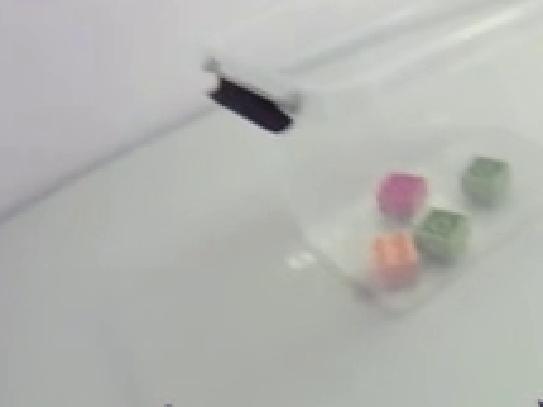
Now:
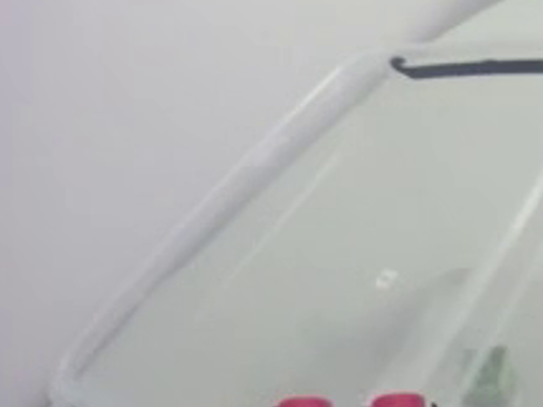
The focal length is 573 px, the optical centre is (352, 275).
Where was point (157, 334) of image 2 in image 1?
[278, 50]
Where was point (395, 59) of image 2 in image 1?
out of view
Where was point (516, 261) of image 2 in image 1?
[514, 29]
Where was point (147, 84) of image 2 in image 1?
out of view
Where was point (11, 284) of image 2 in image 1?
[144, 41]
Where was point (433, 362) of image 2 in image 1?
[450, 42]
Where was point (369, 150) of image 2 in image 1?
[457, 7]
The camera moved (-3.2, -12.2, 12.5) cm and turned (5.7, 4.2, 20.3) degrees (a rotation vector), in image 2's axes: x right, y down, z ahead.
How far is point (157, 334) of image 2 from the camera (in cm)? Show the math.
In image 1: (278, 50)
Lens distortion: too large to triangulate
Depth by eye ≈ 27.6 cm
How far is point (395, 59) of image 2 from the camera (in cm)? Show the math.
In image 1: out of view, so can't triangulate
Depth by eye ≈ 34.4 cm
